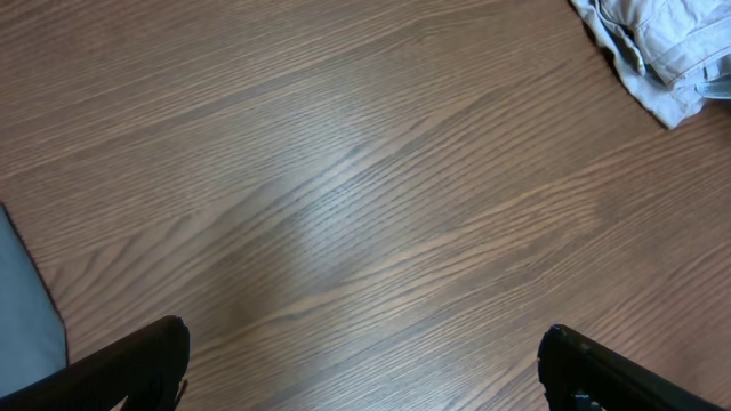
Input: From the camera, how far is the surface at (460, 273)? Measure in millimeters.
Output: Maybe 398mm.
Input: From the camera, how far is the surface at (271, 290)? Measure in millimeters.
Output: Maybe 361mm.
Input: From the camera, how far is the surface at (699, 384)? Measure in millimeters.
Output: Maybe 449mm.
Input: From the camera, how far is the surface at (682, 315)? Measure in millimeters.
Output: Maybe 449mm.
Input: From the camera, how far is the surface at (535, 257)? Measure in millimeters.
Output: Maybe 415mm.
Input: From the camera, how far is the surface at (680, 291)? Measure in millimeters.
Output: Maybe 450mm.
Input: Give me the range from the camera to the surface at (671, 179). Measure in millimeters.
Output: It's roughly 455mm from the lens.
